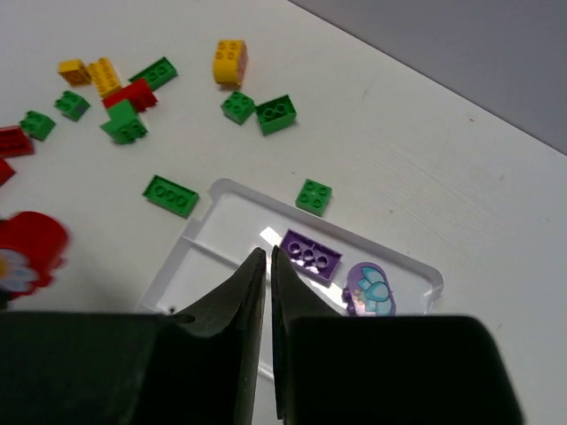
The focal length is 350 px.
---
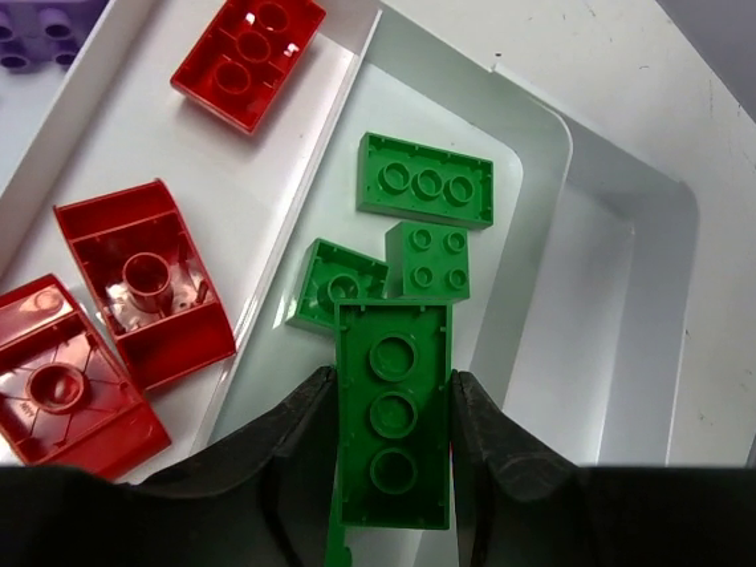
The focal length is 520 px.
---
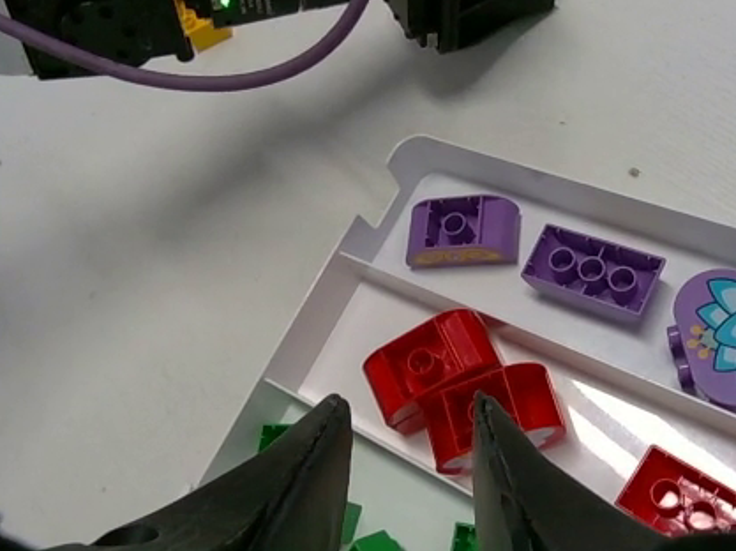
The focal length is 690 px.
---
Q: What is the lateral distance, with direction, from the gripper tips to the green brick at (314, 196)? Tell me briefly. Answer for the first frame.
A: 3.9 cm right.
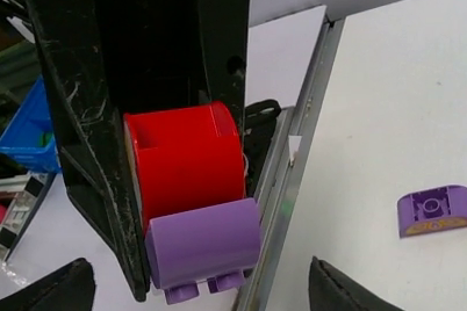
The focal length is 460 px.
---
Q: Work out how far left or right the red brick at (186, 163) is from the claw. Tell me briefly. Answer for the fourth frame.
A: Around 0.4 cm left.
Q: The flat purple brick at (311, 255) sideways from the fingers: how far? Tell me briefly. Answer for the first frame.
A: Best guess: 3.5 cm right.
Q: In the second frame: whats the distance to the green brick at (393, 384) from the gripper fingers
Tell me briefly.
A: 0.6 cm away.
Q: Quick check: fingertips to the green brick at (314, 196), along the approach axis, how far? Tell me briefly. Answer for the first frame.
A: Around 18.3 cm to go.
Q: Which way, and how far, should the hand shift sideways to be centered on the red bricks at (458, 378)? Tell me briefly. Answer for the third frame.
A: Roughly 1.4 cm right for the red bricks at (458, 378).
